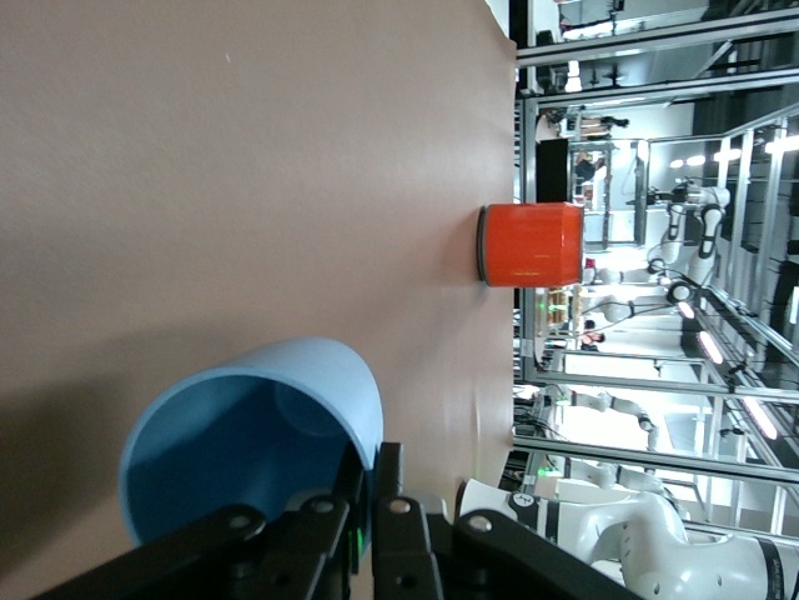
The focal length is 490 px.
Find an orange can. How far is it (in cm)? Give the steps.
Pixel: (528, 243)
Edge pixels: (529, 204), (529, 286)
Size in the image = 286 − 204 = 82 px
True size ≈ 17.1 cm
Distance = focal length × true size / size in the image = 490 × 17.1 / 82 = 102.2 cm
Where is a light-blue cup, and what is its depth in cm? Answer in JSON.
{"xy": [256, 430], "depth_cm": 21.5}
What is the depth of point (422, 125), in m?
0.67
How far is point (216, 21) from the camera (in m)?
0.30
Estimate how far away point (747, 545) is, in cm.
76.5
